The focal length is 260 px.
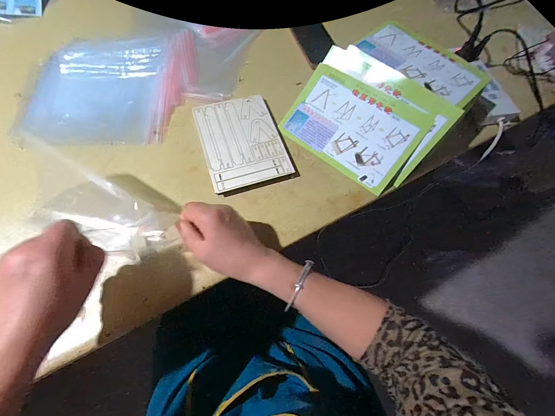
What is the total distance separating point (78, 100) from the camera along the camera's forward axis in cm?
47.2

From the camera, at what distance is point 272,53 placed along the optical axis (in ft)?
1.827

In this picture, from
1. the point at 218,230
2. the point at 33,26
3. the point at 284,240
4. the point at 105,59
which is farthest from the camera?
the point at 33,26

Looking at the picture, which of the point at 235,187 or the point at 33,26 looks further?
the point at 33,26

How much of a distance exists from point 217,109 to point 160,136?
0.360ft

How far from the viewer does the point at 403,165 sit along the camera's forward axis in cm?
42.8

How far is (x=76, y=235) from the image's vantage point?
0.886ft

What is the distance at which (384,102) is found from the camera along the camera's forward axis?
42.3 cm

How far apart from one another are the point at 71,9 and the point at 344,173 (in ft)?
2.324

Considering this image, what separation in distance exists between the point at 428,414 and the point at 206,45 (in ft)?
2.221

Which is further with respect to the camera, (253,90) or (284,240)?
(253,90)

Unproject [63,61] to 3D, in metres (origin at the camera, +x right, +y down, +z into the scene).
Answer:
(-0.414, -0.284, 0.507)

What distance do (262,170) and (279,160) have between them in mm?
35

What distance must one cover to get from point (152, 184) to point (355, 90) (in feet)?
1.205

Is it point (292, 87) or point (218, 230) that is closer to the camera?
point (218, 230)

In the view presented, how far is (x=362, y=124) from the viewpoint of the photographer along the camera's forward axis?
1.446 feet

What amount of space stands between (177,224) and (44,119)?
33.0 centimetres

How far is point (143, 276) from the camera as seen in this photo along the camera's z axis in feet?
1.179

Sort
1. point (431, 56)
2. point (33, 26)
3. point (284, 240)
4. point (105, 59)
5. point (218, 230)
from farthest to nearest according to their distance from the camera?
point (33, 26)
point (105, 59)
point (431, 56)
point (284, 240)
point (218, 230)

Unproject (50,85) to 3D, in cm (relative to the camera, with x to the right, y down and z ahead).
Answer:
(-41.3, -22.4, 47.8)

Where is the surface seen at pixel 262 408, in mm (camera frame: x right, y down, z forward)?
(-18, 243, 318)

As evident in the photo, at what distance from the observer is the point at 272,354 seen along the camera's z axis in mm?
462

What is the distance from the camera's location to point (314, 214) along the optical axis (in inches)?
16.07
